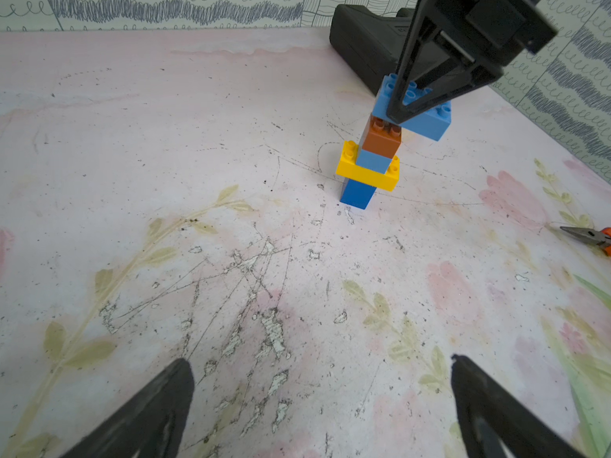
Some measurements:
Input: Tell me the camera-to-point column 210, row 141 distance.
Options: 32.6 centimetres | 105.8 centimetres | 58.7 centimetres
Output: 32.6 centimetres
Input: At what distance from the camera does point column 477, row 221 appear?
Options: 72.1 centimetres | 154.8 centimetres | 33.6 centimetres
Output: 33.6 centimetres
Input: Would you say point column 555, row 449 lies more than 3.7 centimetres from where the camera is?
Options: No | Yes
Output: Yes
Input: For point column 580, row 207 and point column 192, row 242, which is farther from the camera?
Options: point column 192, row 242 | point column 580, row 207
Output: point column 580, row 207
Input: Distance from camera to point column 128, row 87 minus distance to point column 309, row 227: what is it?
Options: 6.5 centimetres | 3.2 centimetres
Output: 6.5 centimetres
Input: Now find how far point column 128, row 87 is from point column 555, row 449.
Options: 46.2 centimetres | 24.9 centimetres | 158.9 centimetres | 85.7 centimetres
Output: 46.2 centimetres
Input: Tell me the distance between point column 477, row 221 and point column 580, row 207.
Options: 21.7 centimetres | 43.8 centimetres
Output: 21.7 centimetres
